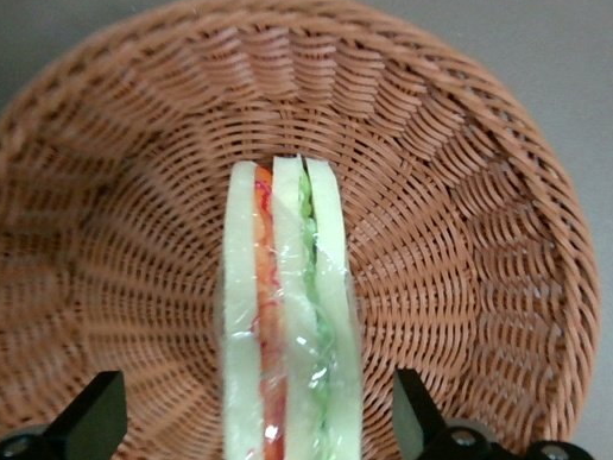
As far as I can tell, the sandwich at (286, 339) is eighteen centimetres from the camera.
Out of the spot at (151, 38) and the spot at (383, 230), closest to the camera is the spot at (151, 38).
The distance between the lens and the spot at (37, 344) is twenty-four centimetres.
The depth of the spot at (39, 340) is twenty-four centimetres.
The spot at (152, 379) sits twenty-six centimetres from the camera.
The spot at (365, 332) appears at a camera distance of twenty-five centimetres.
